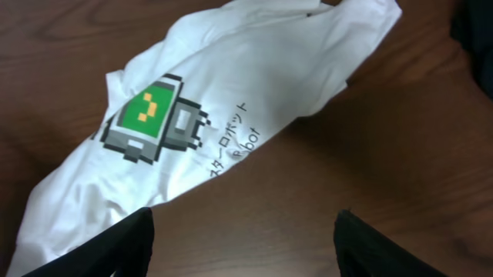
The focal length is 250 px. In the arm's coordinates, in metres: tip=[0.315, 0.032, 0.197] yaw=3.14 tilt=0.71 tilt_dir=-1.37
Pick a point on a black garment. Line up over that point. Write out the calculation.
Black garment: at (473, 20)
Spot straight below the gripper: (273, 212)
Gap right in the picture ≈ 0.238 m
Gap up in the picture ≈ 0.217 m
Picture right, in the arm's axes = (cos(yaw), sin(yaw)) = (cos(3.14), sin(3.14)) = (-1.000, 0.002)
Picture up, in the arm's axes = (-sin(yaw), cos(yaw)) = (-0.002, -1.000)
Move = gap right × picture right + gap up × picture up = 0.238 × (-1.000, 0.002) + 0.217 × (-0.002, -1.000) = (-0.238, -0.217) m
Goal = tip + move = (0.315, 0.032) + (-0.238, -0.217) = (0.077, -0.185) m
Length of the move = √((-0.238)² + (-0.217)²) = 0.322 m
Lined up before moving (within 0.02 m)? 0.322 ≥ 0.02, so no
